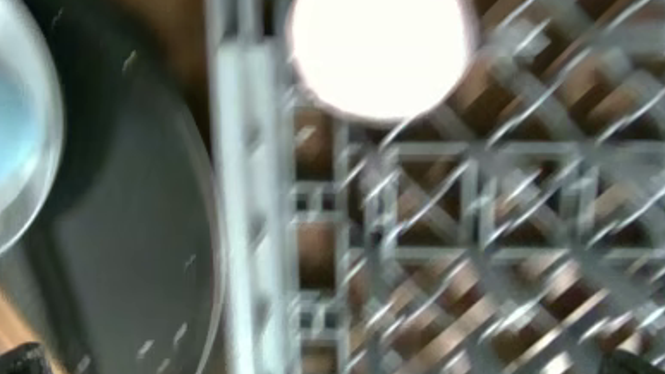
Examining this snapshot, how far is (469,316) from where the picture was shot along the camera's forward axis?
308 mm

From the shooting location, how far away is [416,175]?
28.8 centimetres

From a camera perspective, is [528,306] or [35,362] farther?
[528,306]

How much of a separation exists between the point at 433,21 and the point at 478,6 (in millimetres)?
103

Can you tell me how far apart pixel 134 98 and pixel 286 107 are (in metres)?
0.088

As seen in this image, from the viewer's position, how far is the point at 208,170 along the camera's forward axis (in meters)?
0.300

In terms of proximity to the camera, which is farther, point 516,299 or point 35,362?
point 516,299

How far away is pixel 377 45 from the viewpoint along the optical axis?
0.611ft

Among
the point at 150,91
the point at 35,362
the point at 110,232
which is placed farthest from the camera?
the point at 110,232

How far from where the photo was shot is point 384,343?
297mm

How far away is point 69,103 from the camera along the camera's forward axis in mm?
302

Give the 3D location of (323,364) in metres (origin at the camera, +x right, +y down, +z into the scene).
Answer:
(-0.005, 0.102, 0.324)

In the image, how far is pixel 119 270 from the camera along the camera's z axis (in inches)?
12.72

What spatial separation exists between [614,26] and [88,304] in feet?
1.059

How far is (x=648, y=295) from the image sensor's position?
0.294 meters

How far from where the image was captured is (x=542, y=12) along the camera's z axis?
0.893 ft

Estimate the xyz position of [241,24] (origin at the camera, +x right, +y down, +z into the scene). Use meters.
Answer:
(-0.033, -0.059, 0.200)

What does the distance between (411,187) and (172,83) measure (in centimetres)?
13.7

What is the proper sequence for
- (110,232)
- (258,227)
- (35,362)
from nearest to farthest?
(35,362) < (258,227) < (110,232)

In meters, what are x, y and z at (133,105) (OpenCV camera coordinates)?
(-0.109, -0.045, 0.301)

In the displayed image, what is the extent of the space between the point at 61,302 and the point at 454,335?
9.11 inches

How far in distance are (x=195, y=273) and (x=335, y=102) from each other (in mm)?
169
